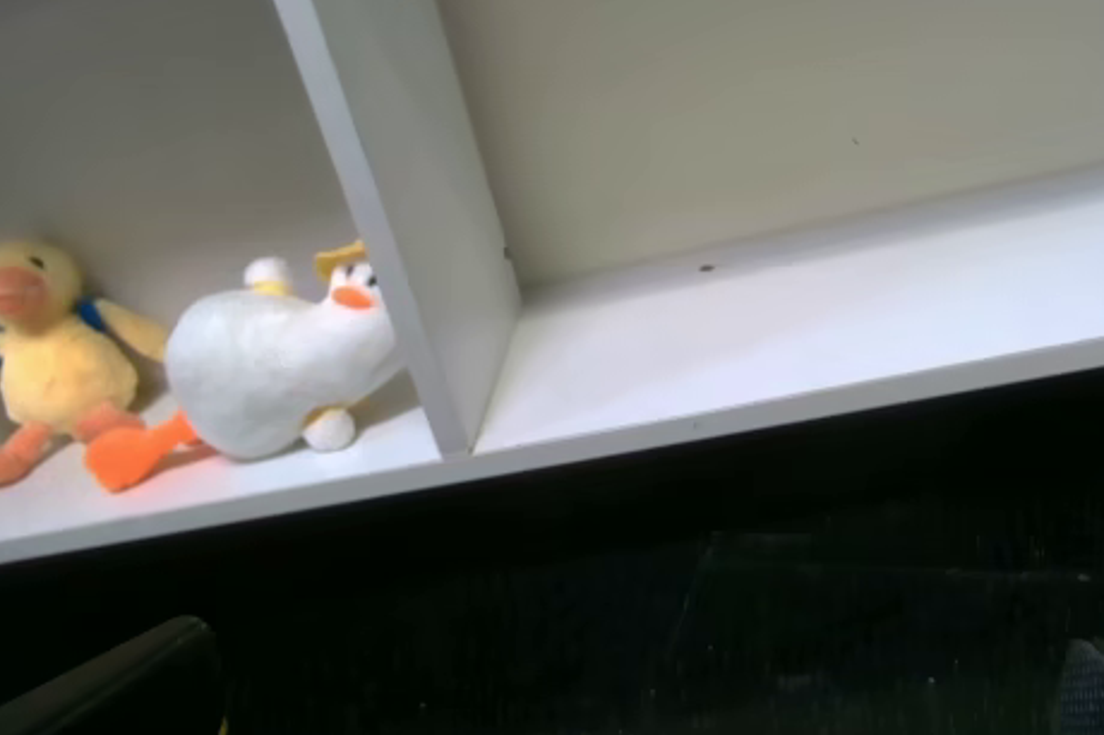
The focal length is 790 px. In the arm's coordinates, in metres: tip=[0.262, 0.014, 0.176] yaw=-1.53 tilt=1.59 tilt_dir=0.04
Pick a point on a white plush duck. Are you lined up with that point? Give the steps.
White plush duck: at (277, 359)
Spot straight below the gripper: below the image
Offset right in the image: about -0.153 m
Offset up in the image: about 0.226 m
Image right, in the arm's axes = (cos(yaw), sin(yaw)) = (cos(-1.53), sin(-1.53)) = (0.041, -0.999)
Image up, in the arm's axes = (-sin(yaw), cos(yaw)) = (0.999, 0.041)
Move = offset right * image right + offset up * image up = -0.153 * (0.041, -0.999) + 0.226 * (0.999, 0.041) = (0.220, 0.162) m
New position = tip + move = (0.262, 0.014) + (0.220, 0.162) = (0.482, 0.176) m
Distance to move = sqrt(0.220^2 + 0.162^2) = 0.273 m
Lined up (within 0.02 m)? 0.273 >= 0.02, so no
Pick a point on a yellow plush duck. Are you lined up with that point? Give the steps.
Yellow plush duck: at (63, 368)
Spot straight below the gripper: below the image
Offset right in the image: about -0.311 m
Offset up in the image: about 0.301 m
Image right, in the arm's axes = (cos(yaw), sin(yaw)) = (cos(-1.53), sin(-1.53)) = (0.041, -0.999)
Image up, in the arm's axes = (-sin(yaw), cos(yaw)) = (0.999, 0.041)
Move = offset right * image right + offset up * image up = -0.311 * (0.041, -0.999) + 0.301 * (0.999, 0.041) = (0.288, 0.323) m
New position = tip + move = (0.262, 0.014) + (0.288, 0.323) = (0.550, 0.337) m
Distance to move = sqrt(0.288^2 + 0.323^2) = 0.433 m
Lined up (within 0.02 m)? 0.433 >= 0.02, so no
